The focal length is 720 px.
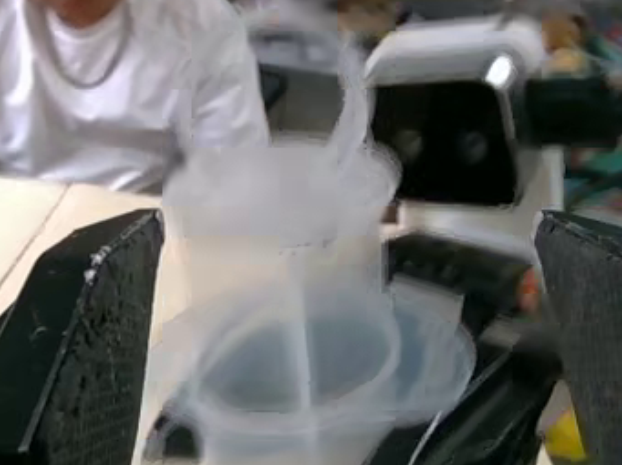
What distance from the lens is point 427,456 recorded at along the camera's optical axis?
0.392 ft

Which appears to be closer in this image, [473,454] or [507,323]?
[473,454]

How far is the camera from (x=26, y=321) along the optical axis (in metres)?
0.07

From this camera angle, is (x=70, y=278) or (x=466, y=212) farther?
(x=466, y=212)

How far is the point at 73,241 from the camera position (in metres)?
0.08

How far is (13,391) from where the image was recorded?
0.204 feet

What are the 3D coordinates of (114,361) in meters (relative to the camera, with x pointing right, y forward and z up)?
(-0.021, 0.079, -0.014)

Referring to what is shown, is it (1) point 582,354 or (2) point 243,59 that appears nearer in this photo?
(1) point 582,354

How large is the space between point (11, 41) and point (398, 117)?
869 millimetres

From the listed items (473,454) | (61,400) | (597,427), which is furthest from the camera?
(473,454)

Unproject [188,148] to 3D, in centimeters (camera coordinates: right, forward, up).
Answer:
(-18.0, 105.5, 12.4)

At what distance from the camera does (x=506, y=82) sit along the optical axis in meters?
0.17

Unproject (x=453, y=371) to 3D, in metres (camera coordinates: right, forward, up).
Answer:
(0.027, 0.140, -0.026)

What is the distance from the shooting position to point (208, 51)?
3.263ft

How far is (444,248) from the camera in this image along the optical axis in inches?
7.74

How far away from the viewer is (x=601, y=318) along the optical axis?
8.6 cm

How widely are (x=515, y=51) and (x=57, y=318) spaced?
14.1cm

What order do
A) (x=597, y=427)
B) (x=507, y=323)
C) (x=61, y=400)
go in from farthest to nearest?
(x=507, y=323) > (x=597, y=427) > (x=61, y=400)

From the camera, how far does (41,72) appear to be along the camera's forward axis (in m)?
0.94

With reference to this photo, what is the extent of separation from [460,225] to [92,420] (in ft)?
0.50

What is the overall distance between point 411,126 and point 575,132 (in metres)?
0.04

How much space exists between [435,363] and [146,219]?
6.7 cm
